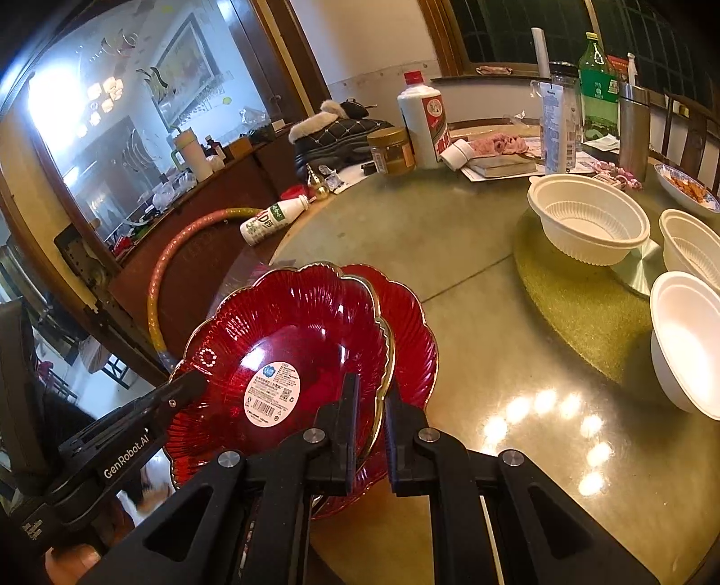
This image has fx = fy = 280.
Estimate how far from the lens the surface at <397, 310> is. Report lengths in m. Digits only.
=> 0.167
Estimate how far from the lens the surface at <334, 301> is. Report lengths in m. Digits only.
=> 0.165
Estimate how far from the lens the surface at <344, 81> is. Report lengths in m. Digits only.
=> 1.383
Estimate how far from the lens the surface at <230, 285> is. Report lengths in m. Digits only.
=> 0.444
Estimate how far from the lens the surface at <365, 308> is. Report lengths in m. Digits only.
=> 0.141
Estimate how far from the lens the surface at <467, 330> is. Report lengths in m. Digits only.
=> 0.249
